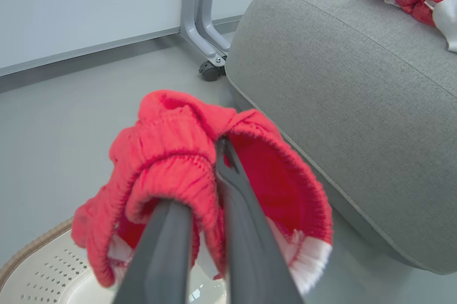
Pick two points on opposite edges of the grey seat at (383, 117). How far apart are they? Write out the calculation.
Physical size ≈ 32.0 cm
Opposite edges: (334, 207), (433, 28)
Size in the image = sqrt((433 - 334)^2 + (207 - 28)^2) = 205 px
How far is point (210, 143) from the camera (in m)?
0.09
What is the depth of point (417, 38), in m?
0.29
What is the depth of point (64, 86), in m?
0.59
